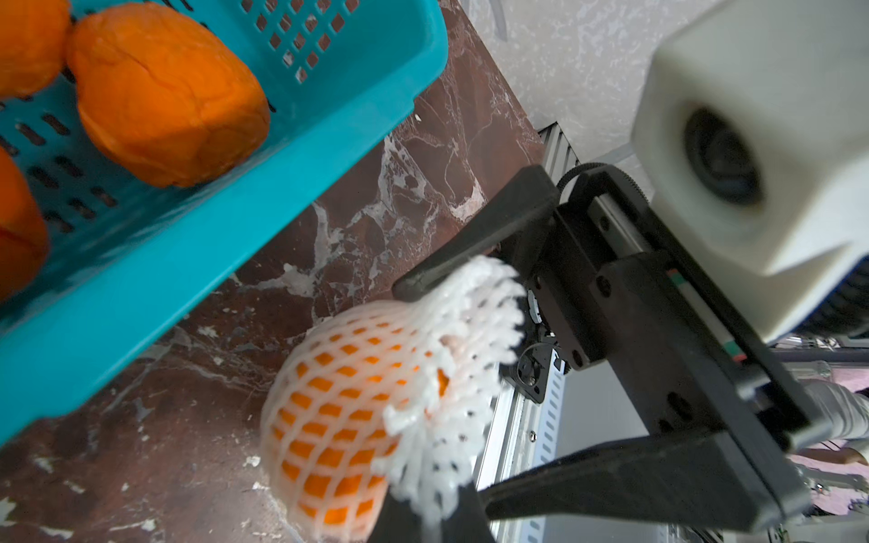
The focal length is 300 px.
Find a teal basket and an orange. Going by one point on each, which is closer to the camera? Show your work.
Teal basket: pixel (342, 61), depth ≈ 17.2 cm
Orange: pixel (173, 106), depth ≈ 11.0 cm
Depths: 11.0 < 17.2
Closer to the camera: orange
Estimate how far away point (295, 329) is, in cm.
18.4
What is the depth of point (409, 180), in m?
0.268
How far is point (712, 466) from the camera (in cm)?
7.7
